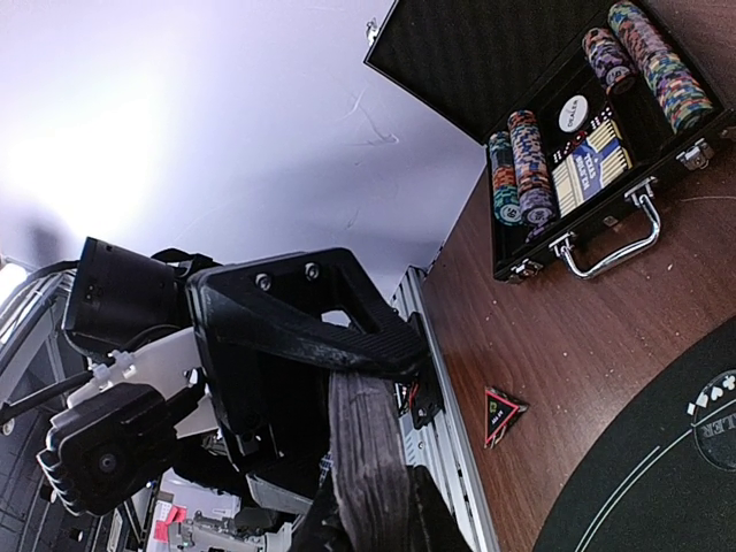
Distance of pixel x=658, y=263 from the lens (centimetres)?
24.7cm
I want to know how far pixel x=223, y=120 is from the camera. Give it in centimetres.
56.3cm
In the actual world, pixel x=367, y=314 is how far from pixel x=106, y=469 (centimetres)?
10.9cm
